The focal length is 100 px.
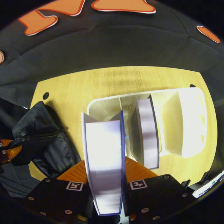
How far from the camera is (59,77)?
20.23 inches

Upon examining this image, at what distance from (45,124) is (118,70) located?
1.490ft

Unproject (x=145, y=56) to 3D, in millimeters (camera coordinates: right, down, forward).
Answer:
(153, -272, 355)

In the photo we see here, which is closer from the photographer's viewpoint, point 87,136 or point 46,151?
point 87,136

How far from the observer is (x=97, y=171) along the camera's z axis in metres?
0.082

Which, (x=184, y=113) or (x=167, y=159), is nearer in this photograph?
(x=184, y=113)

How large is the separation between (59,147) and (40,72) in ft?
1.533

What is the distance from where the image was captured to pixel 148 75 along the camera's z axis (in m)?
0.445

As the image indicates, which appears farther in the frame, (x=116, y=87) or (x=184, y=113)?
(x=116, y=87)

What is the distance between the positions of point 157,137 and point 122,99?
14.1 cm

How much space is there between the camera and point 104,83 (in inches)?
18.20

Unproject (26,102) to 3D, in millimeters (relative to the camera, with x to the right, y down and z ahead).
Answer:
(-814, -109, 684)

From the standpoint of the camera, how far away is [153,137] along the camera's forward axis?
16.6cm

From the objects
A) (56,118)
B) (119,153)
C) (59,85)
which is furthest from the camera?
(59,85)

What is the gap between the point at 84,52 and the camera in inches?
12.63

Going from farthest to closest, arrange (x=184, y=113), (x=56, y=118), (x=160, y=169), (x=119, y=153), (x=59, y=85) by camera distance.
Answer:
(x=59, y=85)
(x=56, y=118)
(x=160, y=169)
(x=184, y=113)
(x=119, y=153)

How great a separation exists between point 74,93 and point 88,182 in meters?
0.473

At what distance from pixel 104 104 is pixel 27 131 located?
41.1 cm

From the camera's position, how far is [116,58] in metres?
0.378

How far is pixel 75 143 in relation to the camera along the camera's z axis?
1.350 ft

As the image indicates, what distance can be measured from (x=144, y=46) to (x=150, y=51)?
40mm

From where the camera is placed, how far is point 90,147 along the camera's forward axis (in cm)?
8.9
